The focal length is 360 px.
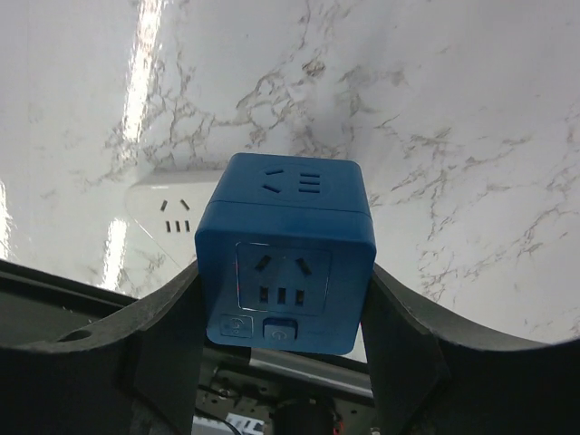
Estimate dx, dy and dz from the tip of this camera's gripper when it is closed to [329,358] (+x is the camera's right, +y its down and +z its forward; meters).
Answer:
(0.042, 0.115, 0.194)

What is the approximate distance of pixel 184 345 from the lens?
0.353ft

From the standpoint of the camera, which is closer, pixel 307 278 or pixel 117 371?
pixel 117 371

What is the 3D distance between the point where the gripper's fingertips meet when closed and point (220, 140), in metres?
0.118

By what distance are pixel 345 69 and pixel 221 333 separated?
0.531 feet

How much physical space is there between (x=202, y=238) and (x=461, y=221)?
0.214 metres

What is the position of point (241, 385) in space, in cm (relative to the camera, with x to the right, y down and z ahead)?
(-4.7, 16.9, 35.6)

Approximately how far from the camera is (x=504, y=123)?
0.223 m

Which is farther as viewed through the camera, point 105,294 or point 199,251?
point 105,294

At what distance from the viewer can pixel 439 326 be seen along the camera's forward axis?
0.079 m

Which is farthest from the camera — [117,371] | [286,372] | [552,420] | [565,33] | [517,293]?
[286,372]

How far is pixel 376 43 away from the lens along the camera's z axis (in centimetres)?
20.1

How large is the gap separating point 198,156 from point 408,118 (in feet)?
0.456

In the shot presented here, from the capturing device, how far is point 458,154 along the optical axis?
0.234 m

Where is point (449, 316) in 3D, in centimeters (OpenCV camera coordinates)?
(3.9, 2.4, 8.6)

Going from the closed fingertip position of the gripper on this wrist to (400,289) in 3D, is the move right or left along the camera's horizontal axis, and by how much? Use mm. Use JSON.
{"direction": "right", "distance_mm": 36}

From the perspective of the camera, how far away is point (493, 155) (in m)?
0.234

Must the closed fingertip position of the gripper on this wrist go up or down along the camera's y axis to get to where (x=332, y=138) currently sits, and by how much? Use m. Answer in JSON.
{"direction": "up", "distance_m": 0.073}

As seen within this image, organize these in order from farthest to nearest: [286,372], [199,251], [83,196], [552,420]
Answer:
[286,372]
[83,196]
[199,251]
[552,420]

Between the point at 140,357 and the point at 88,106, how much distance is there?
0.658 feet

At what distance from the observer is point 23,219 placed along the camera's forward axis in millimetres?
268

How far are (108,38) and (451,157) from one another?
0.735ft

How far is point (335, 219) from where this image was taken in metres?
0.119

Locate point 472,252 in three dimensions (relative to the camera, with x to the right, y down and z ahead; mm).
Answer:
(143, 26, 274)

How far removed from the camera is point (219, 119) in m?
0.225

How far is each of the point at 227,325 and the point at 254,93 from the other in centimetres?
14.3

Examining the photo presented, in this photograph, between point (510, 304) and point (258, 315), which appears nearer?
point (258, 315)
